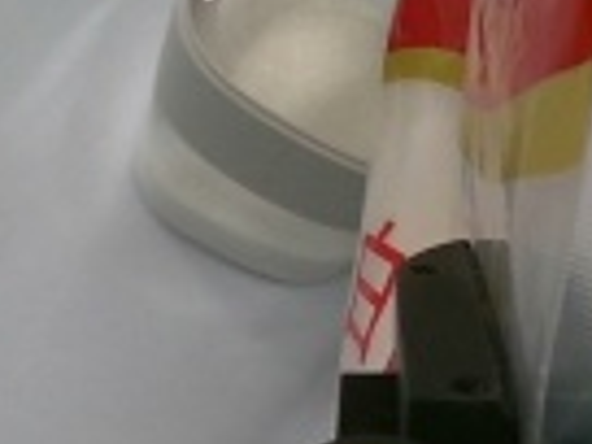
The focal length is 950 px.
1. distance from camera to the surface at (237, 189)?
Approx. 24.9 centimeters
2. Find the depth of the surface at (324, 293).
Approx. 29.1 centimeters
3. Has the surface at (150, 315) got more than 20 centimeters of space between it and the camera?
Yep
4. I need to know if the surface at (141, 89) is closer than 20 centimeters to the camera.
Nope
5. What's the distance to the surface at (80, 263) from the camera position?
Approx. 27.6 centimeters
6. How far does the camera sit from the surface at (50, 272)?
Approx. 27.4 centimeters
